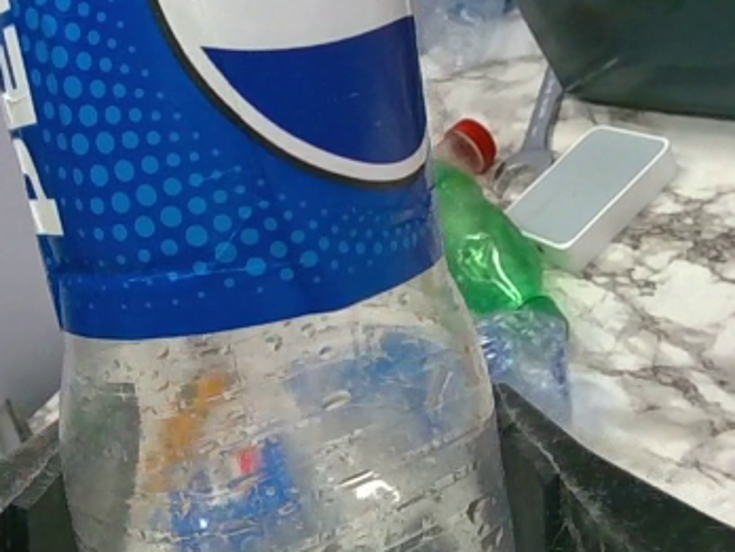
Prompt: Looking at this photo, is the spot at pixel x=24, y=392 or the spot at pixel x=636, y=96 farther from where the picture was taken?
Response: The spot at pixel x=24, y=392.

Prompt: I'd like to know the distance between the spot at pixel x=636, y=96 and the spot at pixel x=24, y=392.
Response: Approximately 603 mm.

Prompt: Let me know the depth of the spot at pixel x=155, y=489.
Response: Approximately 91 mm.

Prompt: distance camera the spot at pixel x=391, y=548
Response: Approximately 96 mm.

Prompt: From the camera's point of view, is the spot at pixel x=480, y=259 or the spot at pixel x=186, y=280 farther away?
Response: The spot at pixel x=480, y=259.

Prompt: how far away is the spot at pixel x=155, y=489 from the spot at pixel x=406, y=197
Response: Approximately 43 mm.

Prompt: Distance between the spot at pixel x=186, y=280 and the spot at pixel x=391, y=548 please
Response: Approximately 40 mm.

